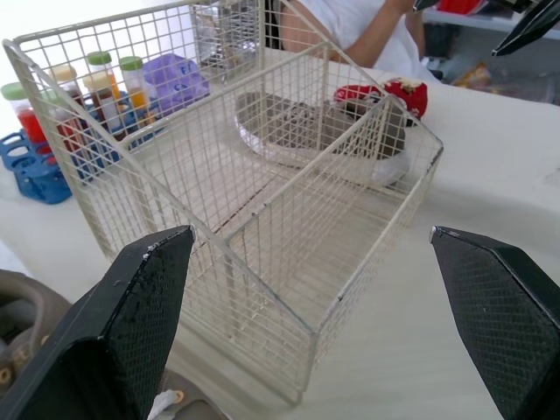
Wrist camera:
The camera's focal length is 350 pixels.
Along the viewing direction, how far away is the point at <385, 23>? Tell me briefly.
Maybe 88.2 centimeters.
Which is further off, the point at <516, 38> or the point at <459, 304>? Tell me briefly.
The point at <516, 38> is more distant.
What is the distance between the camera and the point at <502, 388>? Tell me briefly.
I'd say 7.0 centimeters.
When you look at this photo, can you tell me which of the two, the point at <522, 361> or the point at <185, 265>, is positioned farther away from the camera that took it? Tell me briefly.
The point at <185, 265> is further.
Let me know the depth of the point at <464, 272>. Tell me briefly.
Depth: 8.4 centimeters.
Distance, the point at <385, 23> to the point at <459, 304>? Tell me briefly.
97.0 centimeters
